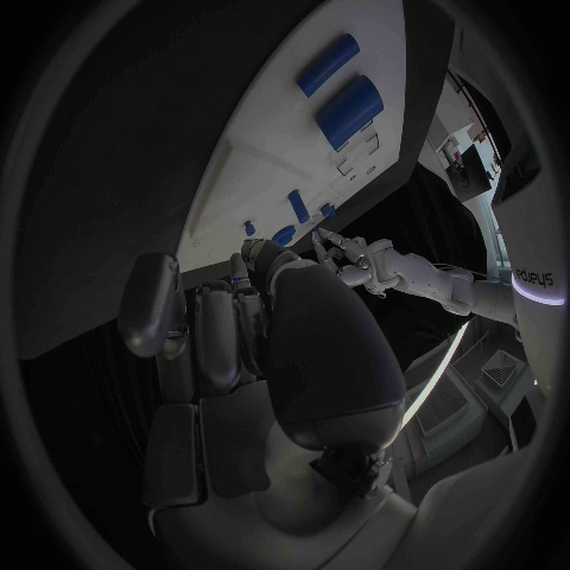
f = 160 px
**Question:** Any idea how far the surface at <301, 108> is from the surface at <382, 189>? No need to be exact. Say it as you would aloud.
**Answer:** fifty-five centimetres

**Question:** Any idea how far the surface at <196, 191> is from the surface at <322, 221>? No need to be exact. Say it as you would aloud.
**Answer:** forty centimetres

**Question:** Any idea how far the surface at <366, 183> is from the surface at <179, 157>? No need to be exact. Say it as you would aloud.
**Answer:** forty-one centimetres

